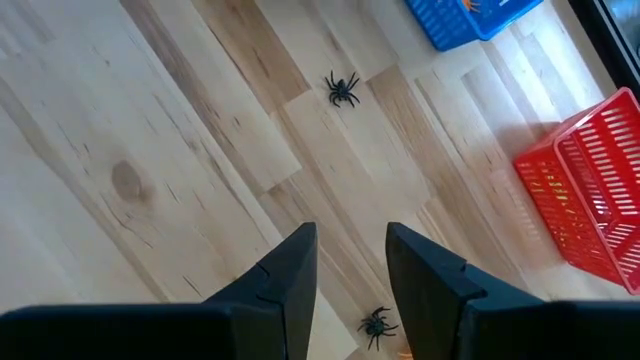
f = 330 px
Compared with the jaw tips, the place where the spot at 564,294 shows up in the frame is lower.
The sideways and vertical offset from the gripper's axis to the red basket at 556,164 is 18.4 centimetres right and 2.7 centimetres down.
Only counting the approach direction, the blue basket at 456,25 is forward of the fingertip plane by 19.7 centimetres.
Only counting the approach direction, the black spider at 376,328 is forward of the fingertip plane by 10.9 centimetres.
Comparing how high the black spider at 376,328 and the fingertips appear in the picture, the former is lower.
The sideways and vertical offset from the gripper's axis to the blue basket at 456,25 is 9.6 centimetres right and 8.2 centimetres up.
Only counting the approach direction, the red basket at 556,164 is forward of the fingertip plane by 16.4 centimetres.
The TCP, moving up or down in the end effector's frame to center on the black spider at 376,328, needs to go 15.0 centimetres down.
